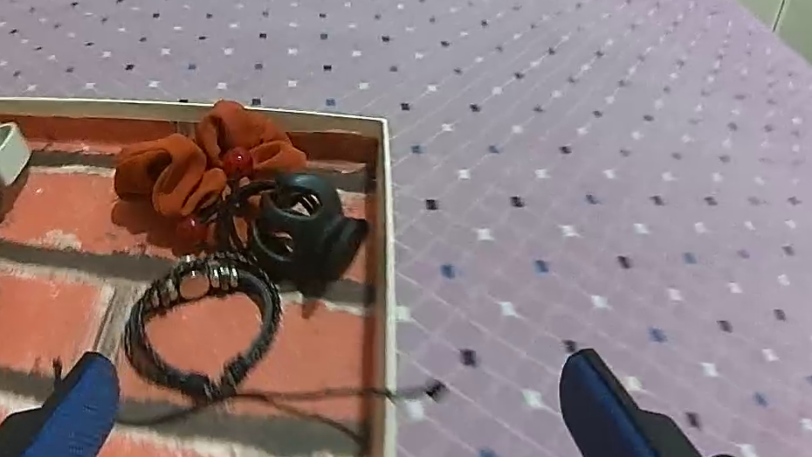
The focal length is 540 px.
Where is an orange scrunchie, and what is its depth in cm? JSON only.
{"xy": [176, 172], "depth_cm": 25.2}
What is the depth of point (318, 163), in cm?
32.5
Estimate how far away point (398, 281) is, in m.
0.265
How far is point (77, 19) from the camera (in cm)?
48.2
